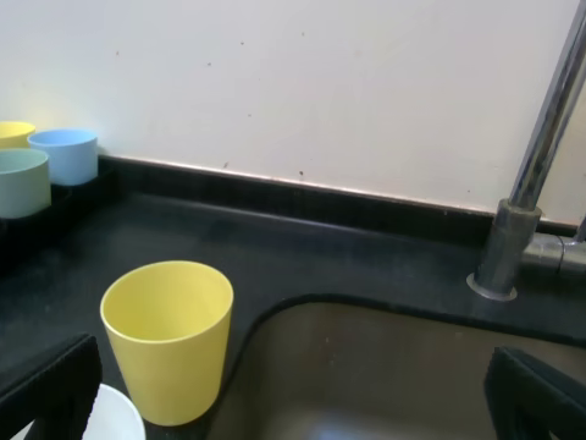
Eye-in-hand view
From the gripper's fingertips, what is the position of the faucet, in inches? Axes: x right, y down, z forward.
(7.9, -0.4, 10.3)
